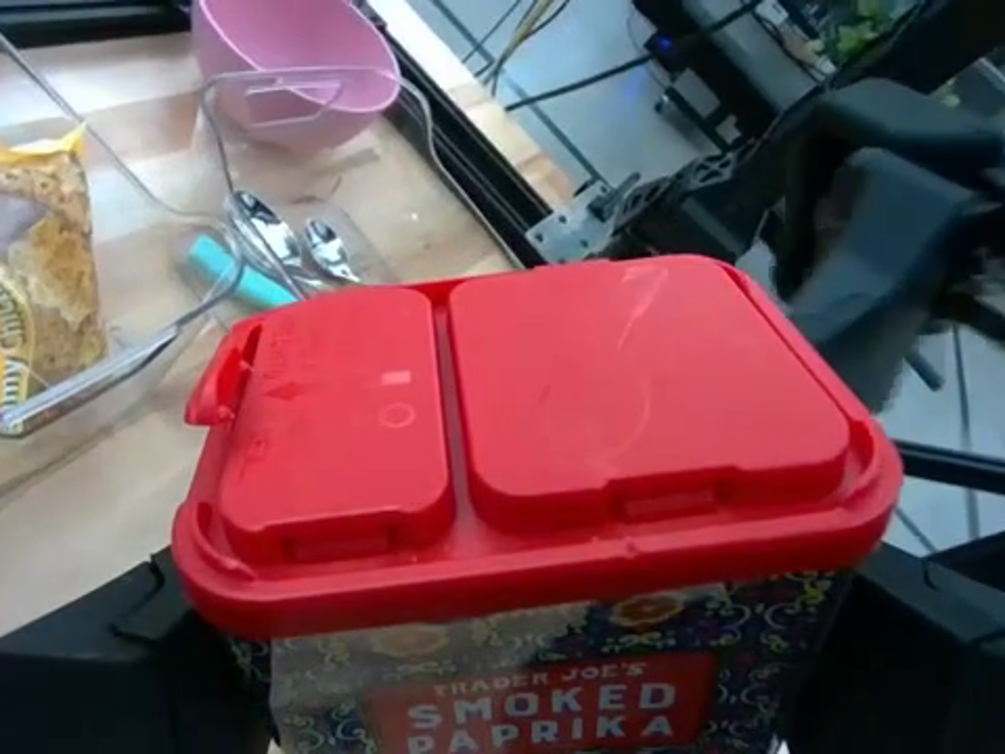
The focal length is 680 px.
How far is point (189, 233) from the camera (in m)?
0.414
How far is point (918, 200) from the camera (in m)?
0.136
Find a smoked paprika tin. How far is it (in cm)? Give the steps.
Location: (537, 512)
Edge pixels: (185, 504), (892, 504)
Size in the image = 892 − 185 = 707 px
True size ≈ 6.3 cm
Depth = focal length × true size / size in the image = 680 × 6.3 / 707 = 6.1 cm
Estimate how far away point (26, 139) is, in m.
0.384
